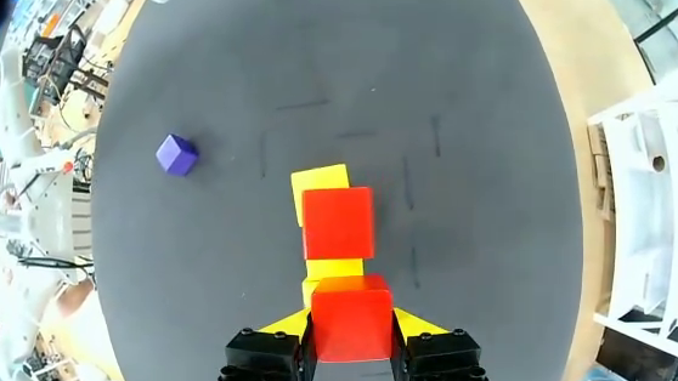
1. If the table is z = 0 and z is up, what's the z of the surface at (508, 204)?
0.0 centimetres
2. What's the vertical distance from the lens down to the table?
22.2 centimetres
